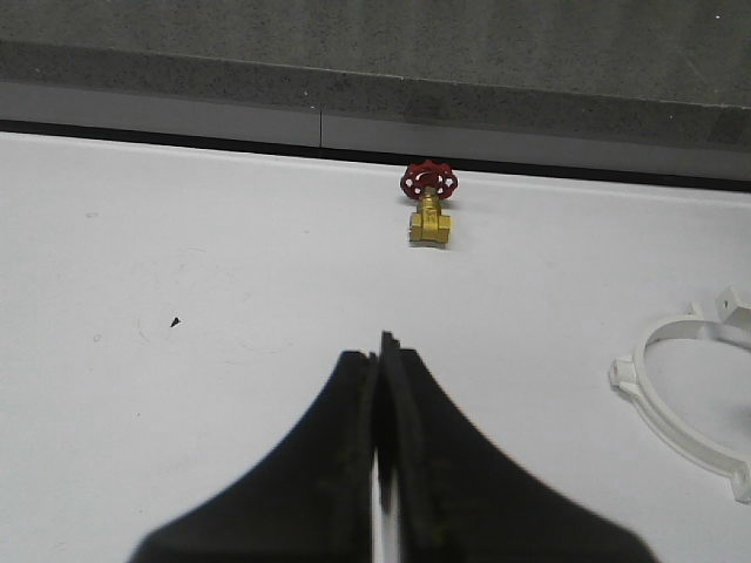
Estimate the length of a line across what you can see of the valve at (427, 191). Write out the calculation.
True size ≈ 7.3 cm
Edges: (424, 239), (430, 161)
Size in the image = √((430 - 424)² + (239 - 161)²) = 78 px
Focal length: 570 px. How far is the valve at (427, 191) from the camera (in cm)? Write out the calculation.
Distance from the camera = focal length × true size / size in the image = 570 × 7.3 / 78 = 53.3 cm
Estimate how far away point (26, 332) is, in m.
0.40
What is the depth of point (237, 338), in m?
0.41
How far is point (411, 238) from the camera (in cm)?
50.4
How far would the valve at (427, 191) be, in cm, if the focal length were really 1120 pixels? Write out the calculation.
Distance from the camera = focal length × true size / size in the image = 1120 × 7.3 / 78 = 104.8 cm
